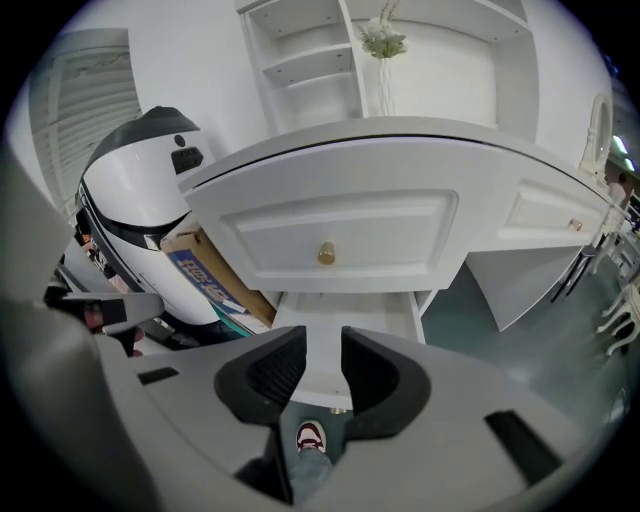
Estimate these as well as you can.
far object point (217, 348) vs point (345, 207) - point (345, 207)
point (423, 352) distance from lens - 2.4 in
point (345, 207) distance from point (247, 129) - 30.9 in
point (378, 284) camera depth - 8.8 in
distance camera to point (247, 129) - 21.8 in
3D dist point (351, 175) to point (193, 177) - 7.6 in
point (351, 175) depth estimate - 5.0 in
